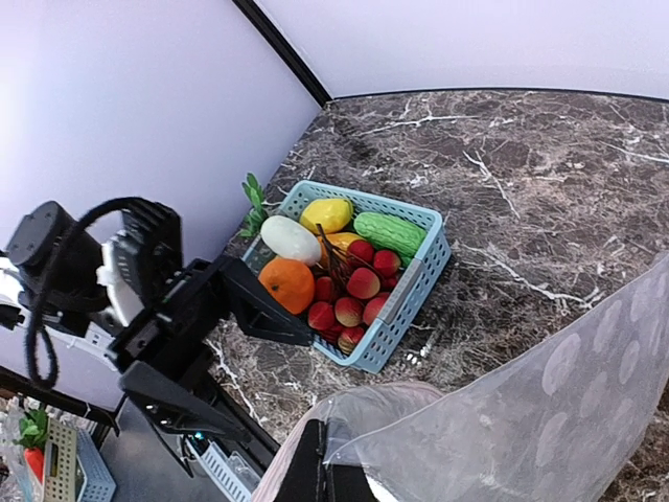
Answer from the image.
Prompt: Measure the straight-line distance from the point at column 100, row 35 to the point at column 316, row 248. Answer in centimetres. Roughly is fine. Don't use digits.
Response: Sixty-two centimetres.

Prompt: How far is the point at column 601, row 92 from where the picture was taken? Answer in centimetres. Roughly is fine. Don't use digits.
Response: Forty-three centimetres.

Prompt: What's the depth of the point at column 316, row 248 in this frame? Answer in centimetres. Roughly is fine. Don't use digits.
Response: Fifty centimetres.

